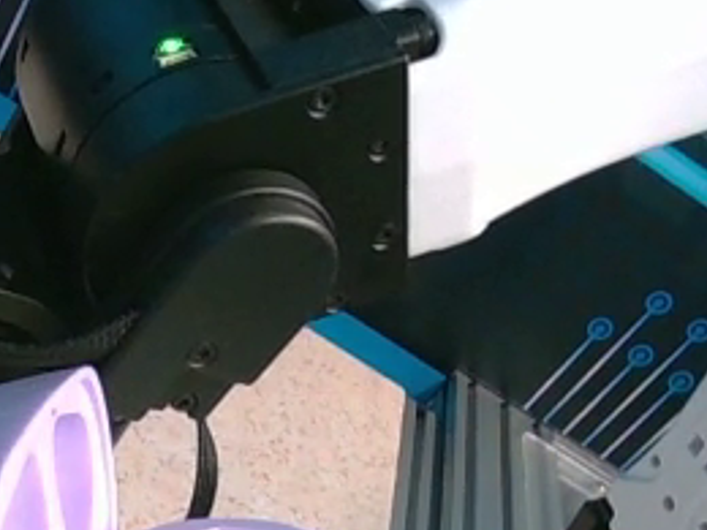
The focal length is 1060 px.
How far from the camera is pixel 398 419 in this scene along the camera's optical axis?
27.73 inches

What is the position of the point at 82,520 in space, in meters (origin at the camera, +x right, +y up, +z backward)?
(-0.022, -0.021, -0.085)

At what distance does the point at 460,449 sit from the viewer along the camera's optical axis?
0.724 meters

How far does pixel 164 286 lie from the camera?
18.4 centimetres

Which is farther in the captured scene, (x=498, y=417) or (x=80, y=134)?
(x=498, y=417)

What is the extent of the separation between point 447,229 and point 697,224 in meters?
0.567

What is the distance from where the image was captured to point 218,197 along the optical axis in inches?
7.26

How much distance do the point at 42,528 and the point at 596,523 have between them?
16.92 inches

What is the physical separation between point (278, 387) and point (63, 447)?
22.46 inches

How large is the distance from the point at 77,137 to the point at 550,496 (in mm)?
610

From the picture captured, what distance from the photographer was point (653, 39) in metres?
0.223

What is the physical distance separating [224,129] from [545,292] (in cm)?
61.9

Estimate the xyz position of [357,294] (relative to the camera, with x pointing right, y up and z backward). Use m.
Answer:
(0.000, -0.006, -0.222)

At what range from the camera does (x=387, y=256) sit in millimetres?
218

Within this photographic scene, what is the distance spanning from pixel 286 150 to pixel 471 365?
633mm

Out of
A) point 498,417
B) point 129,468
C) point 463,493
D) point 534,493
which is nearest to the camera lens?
point 129,468

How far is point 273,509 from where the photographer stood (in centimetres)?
55.7

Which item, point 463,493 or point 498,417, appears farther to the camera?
point 498,417

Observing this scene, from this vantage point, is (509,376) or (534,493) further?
(509,376)

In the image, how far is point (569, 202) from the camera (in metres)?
0.751

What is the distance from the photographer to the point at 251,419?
60.8 cm

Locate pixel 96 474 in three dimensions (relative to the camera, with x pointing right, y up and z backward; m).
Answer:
(-0.023, -0.018, -0.090)

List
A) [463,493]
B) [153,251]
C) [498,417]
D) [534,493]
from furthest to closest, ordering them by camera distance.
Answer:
1. [498,417]
2. [534,493]
3. [463,493]
4. [153,251]
